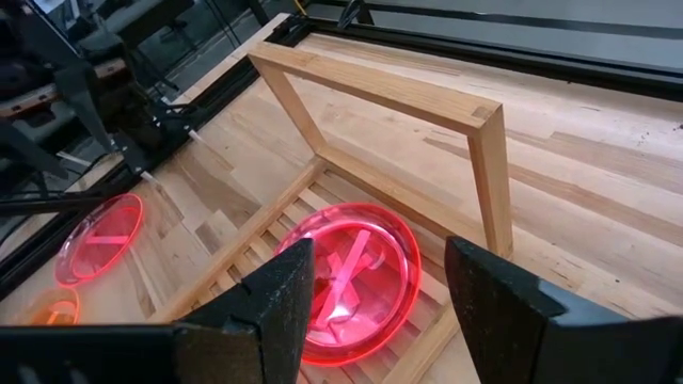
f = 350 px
Tell me if the tool tip is pointed at the raised rail at (372, 98) with no more than 2 centimeters of miss. Reply YES or NO.
NO.
How far ahead of the fingertips, along the gripper's axis, is the raised rail at (372, 98)?
About 13.1 centimeters.
